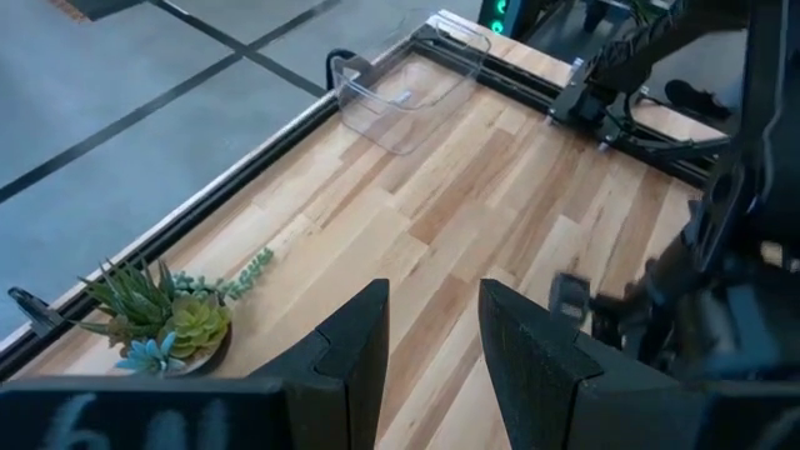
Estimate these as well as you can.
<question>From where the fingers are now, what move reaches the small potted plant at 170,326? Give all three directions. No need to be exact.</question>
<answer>24 centimeters to the left, 17 centimeters down and 24 centimeters forward</answer>
